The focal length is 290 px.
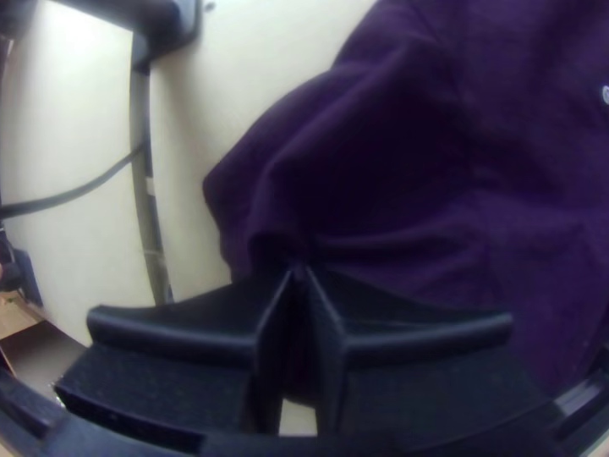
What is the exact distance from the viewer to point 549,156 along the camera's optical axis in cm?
8.6

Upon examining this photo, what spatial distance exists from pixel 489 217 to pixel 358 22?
0.336ft

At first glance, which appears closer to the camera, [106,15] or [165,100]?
[106,15]

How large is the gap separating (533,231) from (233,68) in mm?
157

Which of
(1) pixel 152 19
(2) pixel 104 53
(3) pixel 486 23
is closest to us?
(3) pixel 486 23

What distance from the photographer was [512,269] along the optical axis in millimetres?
101

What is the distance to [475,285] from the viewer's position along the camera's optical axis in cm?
10.7

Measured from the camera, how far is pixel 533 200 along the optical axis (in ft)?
0.312

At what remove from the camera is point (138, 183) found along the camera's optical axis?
15.4cm

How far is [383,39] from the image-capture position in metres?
0.094

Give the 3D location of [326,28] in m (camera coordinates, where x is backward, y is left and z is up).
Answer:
(-0.109, -0.010, 0.090)

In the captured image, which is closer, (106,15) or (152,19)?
(106,15)

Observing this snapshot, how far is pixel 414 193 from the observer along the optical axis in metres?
0.108

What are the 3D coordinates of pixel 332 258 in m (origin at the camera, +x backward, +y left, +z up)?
(-0.115, -0.011, -0.012)

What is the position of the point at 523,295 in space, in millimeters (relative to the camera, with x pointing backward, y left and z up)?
(-101, -97, -34)

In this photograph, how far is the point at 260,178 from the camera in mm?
112

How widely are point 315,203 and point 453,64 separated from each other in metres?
0.082

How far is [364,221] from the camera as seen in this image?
0.114 metres

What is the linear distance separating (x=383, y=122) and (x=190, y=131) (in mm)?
98

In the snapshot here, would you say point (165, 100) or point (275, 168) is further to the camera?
point (165, 100)

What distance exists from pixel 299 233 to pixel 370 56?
75 mm

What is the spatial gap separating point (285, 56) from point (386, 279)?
0.357 feet

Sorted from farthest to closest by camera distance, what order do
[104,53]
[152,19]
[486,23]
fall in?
[104,53]
[152,19]
[486,23]
